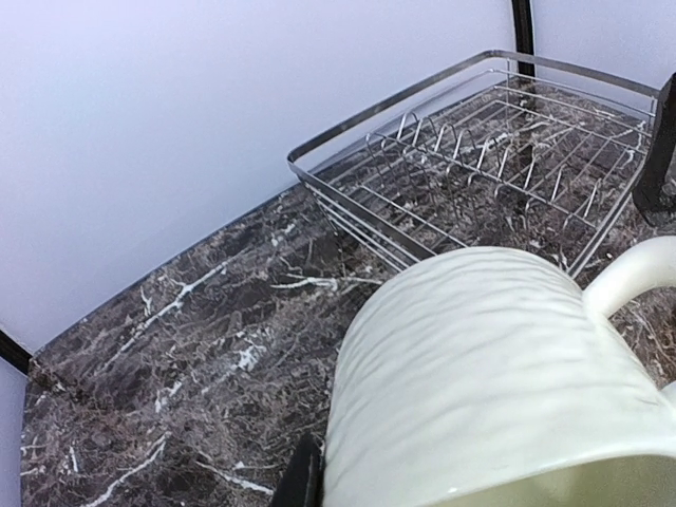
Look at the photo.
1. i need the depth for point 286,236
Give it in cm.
47.5
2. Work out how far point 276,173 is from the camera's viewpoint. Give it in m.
0.567
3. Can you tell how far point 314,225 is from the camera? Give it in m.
0.471
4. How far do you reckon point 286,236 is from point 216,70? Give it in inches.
10.0
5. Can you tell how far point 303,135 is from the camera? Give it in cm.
55.4
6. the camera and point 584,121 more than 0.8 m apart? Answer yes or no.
no
